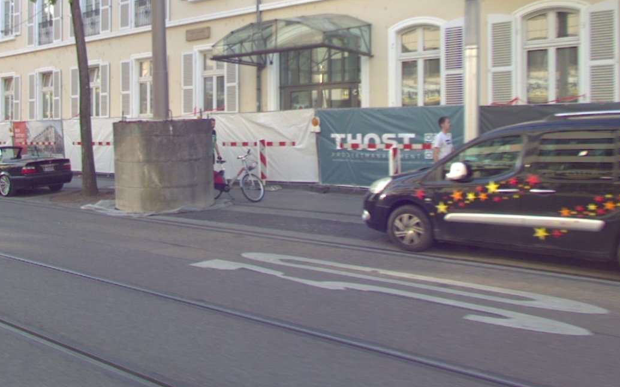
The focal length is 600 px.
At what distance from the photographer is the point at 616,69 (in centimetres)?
1204

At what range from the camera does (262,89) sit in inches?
641

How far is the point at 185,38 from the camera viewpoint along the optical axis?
17.7 metres

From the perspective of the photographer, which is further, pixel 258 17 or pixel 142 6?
pixel 142 6

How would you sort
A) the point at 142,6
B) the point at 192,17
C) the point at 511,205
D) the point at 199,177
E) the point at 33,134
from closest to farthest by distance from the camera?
the point at 511,205 → the point at 199,177 → the point at 192,17 → the point at 142,6 → the point at 33,134

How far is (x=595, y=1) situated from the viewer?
39.7 feet

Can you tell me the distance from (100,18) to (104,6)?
1.49 ft

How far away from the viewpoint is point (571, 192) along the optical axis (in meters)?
7.38

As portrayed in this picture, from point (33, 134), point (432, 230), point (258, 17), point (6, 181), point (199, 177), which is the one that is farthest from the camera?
point (33, 134)

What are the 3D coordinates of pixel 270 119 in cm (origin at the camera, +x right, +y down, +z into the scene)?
(-101, -184, 1531)

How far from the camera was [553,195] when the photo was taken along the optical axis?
7566 mm

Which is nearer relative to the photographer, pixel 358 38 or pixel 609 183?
pixel 609 183

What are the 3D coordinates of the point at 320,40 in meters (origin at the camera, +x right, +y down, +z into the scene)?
(0.22, -3.18, 12.76)

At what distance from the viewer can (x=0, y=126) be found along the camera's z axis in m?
22.2

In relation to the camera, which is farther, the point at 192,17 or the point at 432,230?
the point at 192,17

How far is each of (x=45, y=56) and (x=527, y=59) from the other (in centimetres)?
1732

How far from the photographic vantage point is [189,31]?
1753 centimetres

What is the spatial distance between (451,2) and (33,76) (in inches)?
654

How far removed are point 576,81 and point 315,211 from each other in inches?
224

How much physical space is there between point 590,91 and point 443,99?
2766mm

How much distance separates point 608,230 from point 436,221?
6.41 feet

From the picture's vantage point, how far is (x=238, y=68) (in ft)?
54.8

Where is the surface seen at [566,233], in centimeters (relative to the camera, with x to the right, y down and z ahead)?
(283, 40, 742)
